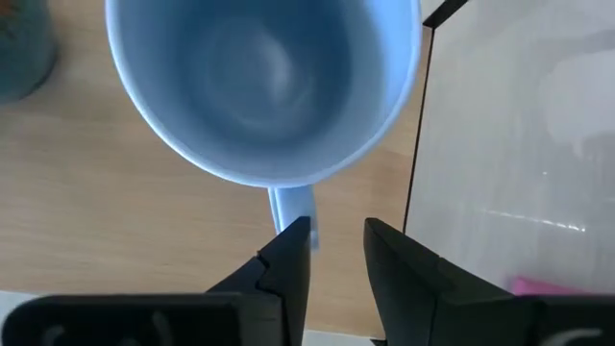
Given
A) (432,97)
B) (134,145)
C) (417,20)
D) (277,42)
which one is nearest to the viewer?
(417,20)

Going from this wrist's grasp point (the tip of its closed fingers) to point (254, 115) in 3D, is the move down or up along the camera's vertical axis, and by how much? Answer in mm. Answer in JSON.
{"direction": "up", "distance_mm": 48}

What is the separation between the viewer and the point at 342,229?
0.675 feet

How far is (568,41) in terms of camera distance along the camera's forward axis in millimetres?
304

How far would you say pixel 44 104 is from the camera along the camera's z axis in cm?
18.9

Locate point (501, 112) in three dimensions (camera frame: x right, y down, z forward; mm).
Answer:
(175, -58, 283)

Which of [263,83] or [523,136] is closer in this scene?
[263,83]

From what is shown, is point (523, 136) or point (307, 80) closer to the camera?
point (307, 80)

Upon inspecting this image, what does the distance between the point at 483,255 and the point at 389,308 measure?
0.224 meters

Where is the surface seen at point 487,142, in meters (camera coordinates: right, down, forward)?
(0.159, -0.030, 0.277)

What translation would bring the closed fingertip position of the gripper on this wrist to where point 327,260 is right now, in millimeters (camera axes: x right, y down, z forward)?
(1, 37, 94)

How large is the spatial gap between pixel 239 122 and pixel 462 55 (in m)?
0.234

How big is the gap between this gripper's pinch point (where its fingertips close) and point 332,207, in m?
0.096

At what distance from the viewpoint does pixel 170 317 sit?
3.5cm

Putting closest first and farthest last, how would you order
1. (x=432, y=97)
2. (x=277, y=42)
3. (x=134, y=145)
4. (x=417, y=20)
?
(x=417, y=20) < (x=277, y=42) < (x=134, y=145) < (x=432, y=97)

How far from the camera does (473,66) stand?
282 mm

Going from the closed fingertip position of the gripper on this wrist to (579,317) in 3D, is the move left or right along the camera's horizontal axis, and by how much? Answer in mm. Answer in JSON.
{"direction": "right", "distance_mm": 20}

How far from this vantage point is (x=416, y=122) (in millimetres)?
217

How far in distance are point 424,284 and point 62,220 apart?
213 mm

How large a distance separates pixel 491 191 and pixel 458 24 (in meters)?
0.156

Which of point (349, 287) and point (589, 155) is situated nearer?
point (349, 287)

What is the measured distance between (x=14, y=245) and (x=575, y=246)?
0.427 metres

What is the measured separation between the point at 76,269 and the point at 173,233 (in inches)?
2.27

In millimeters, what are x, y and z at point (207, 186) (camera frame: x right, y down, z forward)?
(-68, 7, 205)

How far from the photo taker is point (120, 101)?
0.197 m

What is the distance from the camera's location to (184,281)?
0.194 m

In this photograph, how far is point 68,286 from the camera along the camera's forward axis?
0.182 metres
